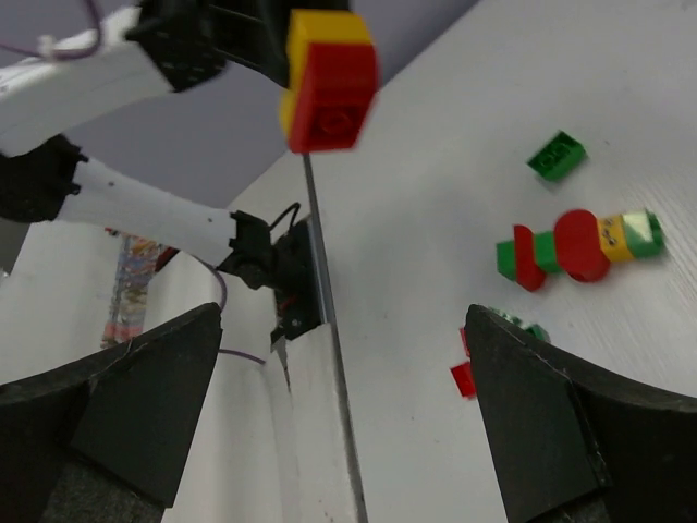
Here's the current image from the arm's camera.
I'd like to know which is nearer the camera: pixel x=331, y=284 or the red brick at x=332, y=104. The red brick at x=332, y=104
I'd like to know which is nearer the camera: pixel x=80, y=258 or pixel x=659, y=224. Pixel x=659, y=224
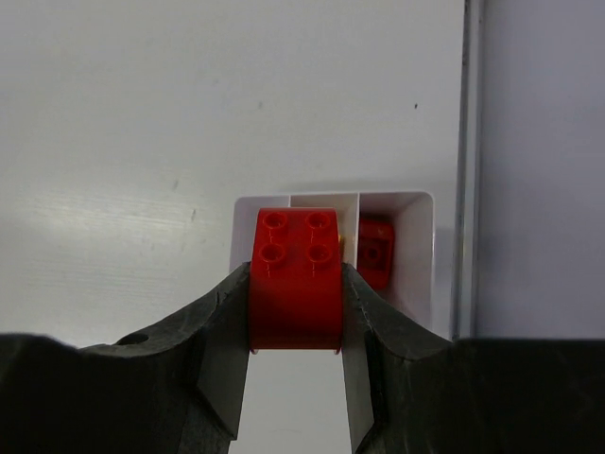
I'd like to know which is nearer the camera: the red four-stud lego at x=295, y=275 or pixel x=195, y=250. The red four-stud lego at x=295, y=275
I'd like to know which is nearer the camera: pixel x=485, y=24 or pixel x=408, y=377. Pixel x=408, y=377
